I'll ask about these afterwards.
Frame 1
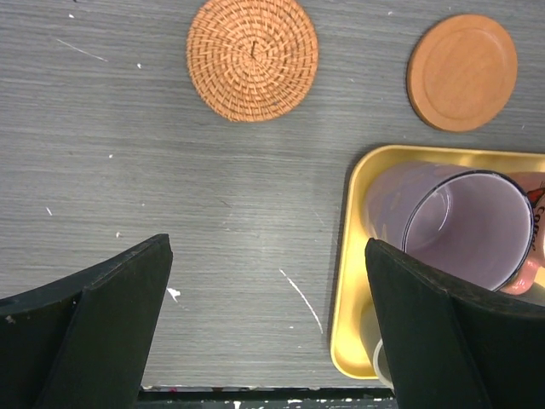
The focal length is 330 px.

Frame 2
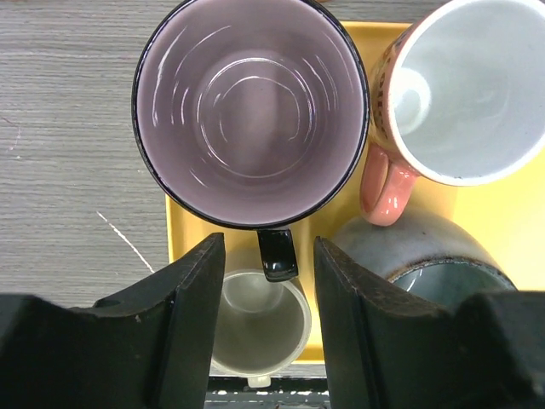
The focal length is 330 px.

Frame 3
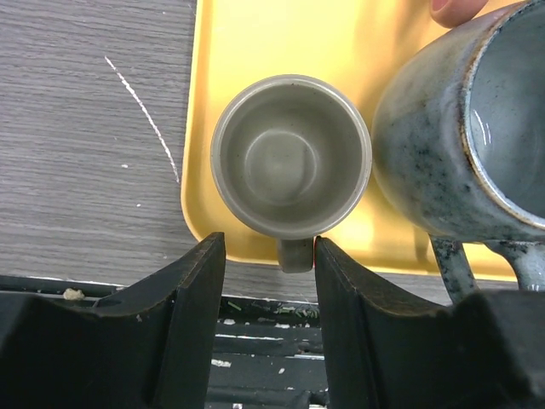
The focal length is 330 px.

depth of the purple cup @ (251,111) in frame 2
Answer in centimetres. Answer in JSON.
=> {"result_cm": 19.6}
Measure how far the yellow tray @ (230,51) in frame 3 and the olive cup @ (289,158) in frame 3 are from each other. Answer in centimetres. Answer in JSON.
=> {"result_cm": 6.9}
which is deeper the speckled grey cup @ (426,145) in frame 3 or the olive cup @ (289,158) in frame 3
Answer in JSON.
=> {"result": "olive cup"}
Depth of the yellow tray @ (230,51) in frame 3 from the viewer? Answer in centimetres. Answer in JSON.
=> {"result_cm": 18.5}
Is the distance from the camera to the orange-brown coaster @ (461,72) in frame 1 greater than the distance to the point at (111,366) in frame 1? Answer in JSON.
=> {"result": true}
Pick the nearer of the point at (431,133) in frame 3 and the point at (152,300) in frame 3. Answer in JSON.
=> {"result": "point at (152,300) in frame 3"}
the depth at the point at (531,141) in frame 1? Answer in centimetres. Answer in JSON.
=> {"result_cm": 29.0}
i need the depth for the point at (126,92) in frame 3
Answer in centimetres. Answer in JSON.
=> {"result_cm": 18.4}
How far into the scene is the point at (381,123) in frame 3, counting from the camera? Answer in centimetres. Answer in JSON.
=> {"result_cm": 15.0}
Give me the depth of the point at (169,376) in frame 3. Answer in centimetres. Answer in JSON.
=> {"result_cm": 7.3}
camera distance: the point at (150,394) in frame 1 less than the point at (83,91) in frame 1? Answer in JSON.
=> {"result": false}
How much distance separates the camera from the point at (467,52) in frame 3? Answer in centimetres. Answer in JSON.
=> {"result_cm": 10.8}
